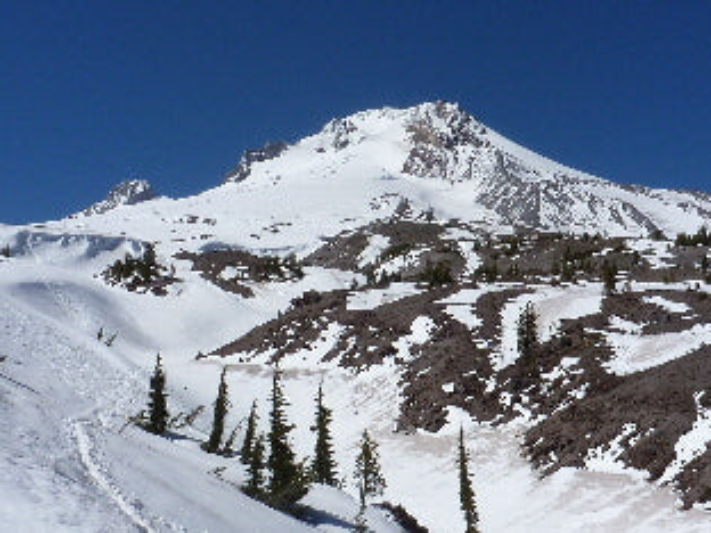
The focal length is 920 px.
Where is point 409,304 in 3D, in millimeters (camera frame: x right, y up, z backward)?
(3687, -2565, -62583)

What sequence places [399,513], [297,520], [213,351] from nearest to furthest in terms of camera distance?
[297,520] → [399,513] → [213,351]

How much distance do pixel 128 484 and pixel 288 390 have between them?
3937 centimetres

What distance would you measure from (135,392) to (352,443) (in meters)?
13.1

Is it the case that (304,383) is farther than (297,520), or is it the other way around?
(304,383)

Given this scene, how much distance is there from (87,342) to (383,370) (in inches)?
670

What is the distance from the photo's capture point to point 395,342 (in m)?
54.1

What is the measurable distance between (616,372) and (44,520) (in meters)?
33.2

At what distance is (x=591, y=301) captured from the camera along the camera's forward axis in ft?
175

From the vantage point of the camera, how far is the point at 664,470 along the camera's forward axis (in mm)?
28598

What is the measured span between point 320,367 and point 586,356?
58.8ft

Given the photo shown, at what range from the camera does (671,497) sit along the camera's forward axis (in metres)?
26.7

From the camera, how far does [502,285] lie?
226 feet

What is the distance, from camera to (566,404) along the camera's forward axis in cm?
3821

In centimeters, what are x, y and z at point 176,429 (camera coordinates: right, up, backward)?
(-578, -529, -3014)

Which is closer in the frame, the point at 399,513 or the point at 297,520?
the point at 297,520

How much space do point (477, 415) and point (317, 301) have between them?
3302 centimetres

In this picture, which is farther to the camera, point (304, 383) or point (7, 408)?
point (304, 383)

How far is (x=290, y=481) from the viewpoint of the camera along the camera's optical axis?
21628 mm

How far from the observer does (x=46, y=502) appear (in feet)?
35.7

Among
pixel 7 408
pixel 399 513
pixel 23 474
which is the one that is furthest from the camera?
pixel 399 513

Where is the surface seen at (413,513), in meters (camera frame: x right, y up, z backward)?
(2.06, -8.69, -32.22)

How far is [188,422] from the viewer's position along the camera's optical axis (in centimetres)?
3231
